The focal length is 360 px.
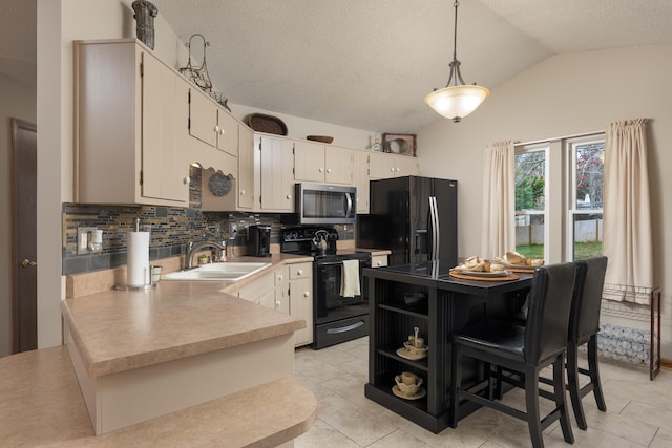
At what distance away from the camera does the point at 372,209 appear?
4.41 meters

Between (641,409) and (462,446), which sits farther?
(641,409)

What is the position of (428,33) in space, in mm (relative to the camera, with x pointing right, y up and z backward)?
(778, 1600, -3041)

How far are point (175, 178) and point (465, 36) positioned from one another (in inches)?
105

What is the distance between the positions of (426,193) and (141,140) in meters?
3.07

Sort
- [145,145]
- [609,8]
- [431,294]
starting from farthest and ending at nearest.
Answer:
1. [609,8]
2. [431,294]
3. [145,145]

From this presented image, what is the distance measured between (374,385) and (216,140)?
2.01 metres

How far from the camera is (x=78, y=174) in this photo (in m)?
1.64

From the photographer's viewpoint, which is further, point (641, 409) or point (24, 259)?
point (24, 259)

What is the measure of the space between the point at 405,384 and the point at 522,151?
2924mm

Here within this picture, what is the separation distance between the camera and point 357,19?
280 cm

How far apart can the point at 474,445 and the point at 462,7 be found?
9.82 ft

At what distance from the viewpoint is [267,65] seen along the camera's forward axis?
3.17 m

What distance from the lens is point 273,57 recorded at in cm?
308

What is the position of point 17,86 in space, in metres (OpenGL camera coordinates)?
(-2.57, 1.11, -2.93)

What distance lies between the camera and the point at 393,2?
2.65 meters

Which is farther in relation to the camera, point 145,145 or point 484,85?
point 484,85

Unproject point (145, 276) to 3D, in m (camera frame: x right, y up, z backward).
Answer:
(-0.99, -0.27, -1.88)

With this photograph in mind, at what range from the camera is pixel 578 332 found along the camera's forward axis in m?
2.14

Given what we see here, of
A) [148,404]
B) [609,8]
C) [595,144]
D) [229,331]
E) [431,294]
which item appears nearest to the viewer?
[148,404]

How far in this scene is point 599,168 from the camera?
348 cm

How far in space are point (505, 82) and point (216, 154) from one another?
3.25 m

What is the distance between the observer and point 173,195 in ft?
6.48
